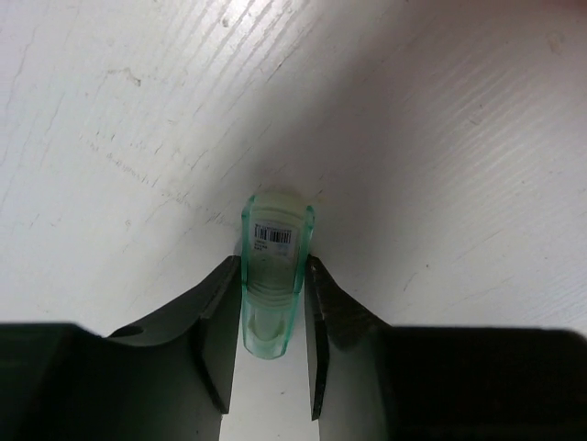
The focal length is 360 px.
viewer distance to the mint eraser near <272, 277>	140 millimeters.
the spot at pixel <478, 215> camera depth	129 millimeters.
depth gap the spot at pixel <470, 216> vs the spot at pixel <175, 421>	62 millimeters.
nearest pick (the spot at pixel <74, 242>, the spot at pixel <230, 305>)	The spot at pixel <230, 305>.
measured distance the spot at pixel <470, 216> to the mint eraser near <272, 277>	76 millimeters.
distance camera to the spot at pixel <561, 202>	124 millimeters.
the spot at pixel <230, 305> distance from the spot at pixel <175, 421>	47 millimeters.
